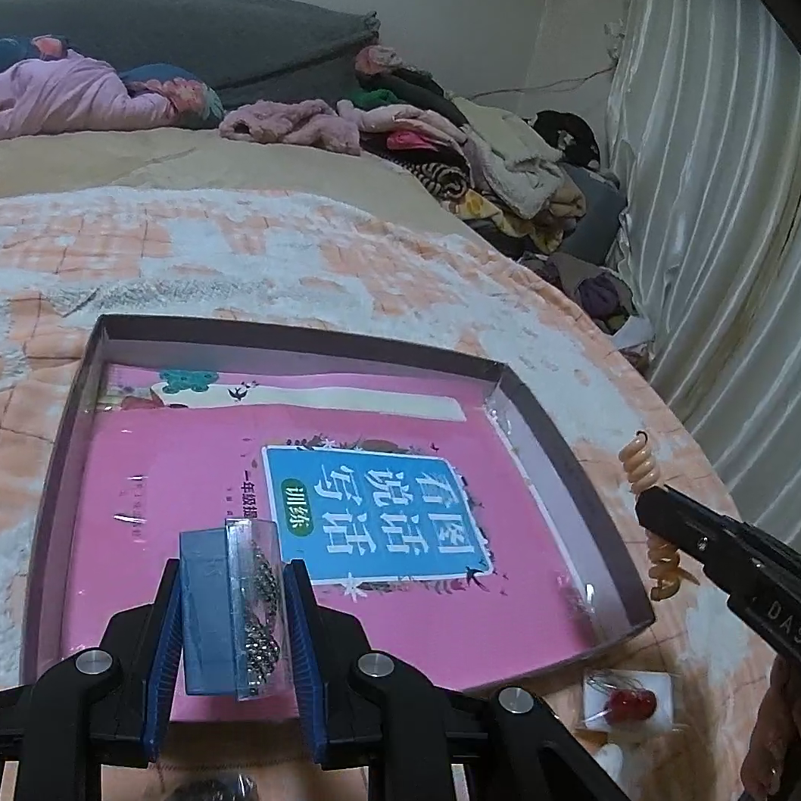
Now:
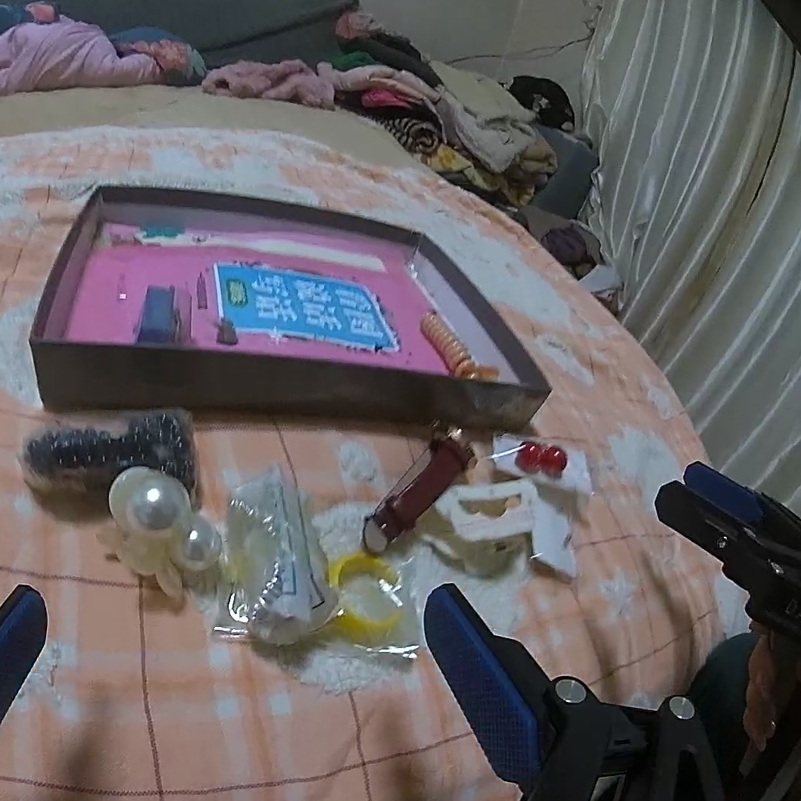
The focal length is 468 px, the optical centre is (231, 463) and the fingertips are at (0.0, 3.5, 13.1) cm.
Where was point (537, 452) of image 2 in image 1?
[631, 703]
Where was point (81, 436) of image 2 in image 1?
out of view
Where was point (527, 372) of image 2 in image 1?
[631, 591]
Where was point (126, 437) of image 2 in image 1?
out of view
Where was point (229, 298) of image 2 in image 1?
[287, 521]
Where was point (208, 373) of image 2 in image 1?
[281, 717]
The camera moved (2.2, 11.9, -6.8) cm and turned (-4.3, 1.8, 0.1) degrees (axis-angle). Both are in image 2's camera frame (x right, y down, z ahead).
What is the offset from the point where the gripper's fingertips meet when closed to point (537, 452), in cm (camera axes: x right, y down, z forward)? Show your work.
Same point in image 1: (631, 703)
Lens distortion: too large to triangulate
Depth ≈ 23.1 cm
Right of the camera ≈ 18.0 cm
Down from the camera ≈ -0.7 cm
Offset = (right, down, depth) − fingertips = (18.0, -0.7, 23.1) − (0.0, 3.5, 13.1) = (18.0, -4.2, 10.0) cm
Would closing now pinch that exact spot? no
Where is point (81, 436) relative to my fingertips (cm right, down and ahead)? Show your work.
Same point in image 1: out of view, so can't triangulate
Depth ≈ 17.6 cm
Right of the camera ≈ -5.9 cm
Down from the camera ≈ -1.1 cm
Offset = (right, down, depth) − fingertips = (-5.9, -1.1, 17.6) − (0.0, 3.5, 13.1) = (-5.9, -4.6, 4.5) cm
Would closing now pinch that exact spot? no
